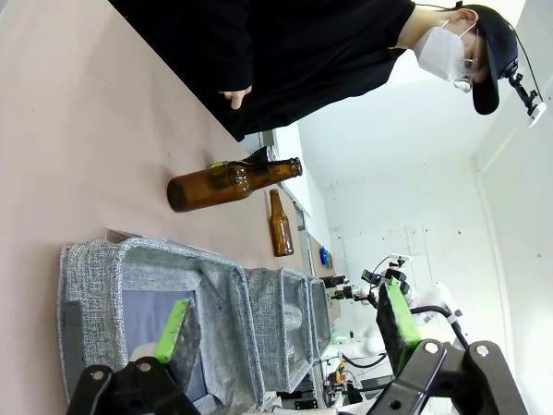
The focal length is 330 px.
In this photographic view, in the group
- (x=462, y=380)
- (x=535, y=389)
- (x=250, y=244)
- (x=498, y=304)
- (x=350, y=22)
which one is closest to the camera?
(x=462, y=380)

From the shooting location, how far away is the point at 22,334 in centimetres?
19.7

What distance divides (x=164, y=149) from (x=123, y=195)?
0.131 metres

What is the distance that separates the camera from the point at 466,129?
2.983m

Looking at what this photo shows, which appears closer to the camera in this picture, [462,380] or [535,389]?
[462,380]

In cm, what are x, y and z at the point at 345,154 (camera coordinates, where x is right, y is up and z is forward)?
(72.9, 55.4, 344.9)

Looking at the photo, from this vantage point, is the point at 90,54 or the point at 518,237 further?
the point at 518,237

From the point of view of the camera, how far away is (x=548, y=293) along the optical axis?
2202 mm

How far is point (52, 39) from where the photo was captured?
0.874ft

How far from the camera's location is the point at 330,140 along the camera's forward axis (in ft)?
10.414

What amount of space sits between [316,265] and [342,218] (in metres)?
2.003

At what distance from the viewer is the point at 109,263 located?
228 millimetres

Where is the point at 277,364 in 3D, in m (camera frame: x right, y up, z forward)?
(0.002, -0.254, 0.503)

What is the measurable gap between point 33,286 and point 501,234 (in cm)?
394.3

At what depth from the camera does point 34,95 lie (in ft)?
0.810

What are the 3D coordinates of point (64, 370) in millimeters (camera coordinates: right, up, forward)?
(-180, -137, 220)

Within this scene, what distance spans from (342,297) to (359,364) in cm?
54.8

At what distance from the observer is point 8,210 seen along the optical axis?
210 mm

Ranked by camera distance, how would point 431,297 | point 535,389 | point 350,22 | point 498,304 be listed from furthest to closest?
1. point 498,304
2. point 535,389
3. point 431,297
4. point 350,22

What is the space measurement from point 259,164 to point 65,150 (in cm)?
25.4

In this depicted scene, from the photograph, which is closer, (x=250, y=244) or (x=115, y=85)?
(x=115, y=85)

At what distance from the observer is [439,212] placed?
3662 millimetres

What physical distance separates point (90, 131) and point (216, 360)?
1.177 feet
